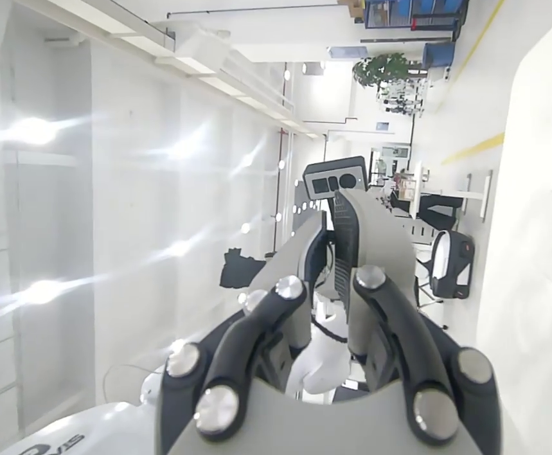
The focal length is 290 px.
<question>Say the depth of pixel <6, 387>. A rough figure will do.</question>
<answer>approximately 650 centimeters</answer>
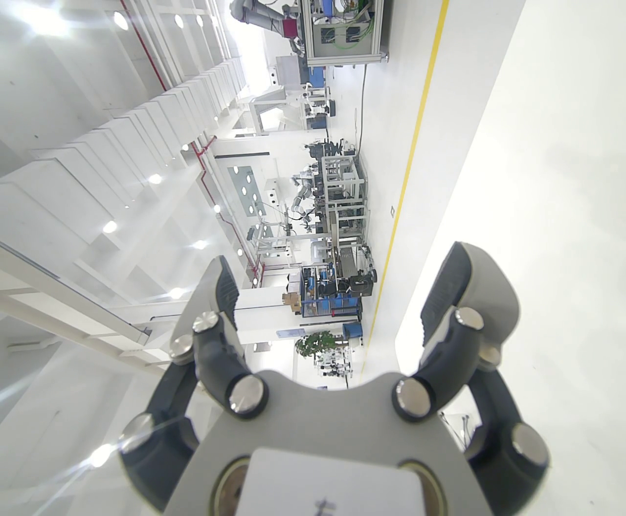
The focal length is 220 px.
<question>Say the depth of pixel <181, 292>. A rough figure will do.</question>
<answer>approximately 894 centimeters</answer>
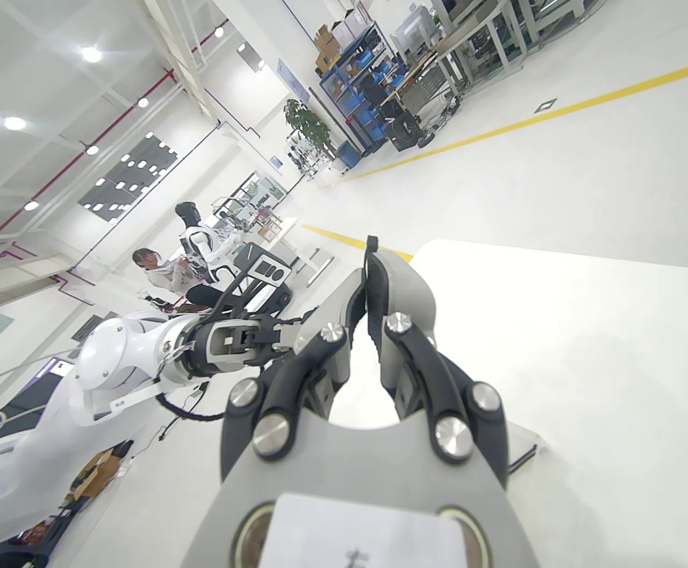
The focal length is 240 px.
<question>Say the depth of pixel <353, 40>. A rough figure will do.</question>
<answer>approximately 449 centimeters</answer>
